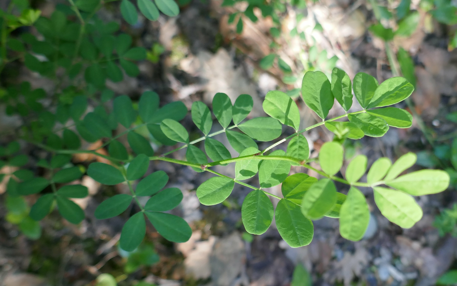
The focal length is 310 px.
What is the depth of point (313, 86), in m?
0.144
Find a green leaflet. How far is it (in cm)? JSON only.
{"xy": [422, 182], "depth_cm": 11.3}
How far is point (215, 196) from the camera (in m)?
0.148
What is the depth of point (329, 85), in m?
0.143
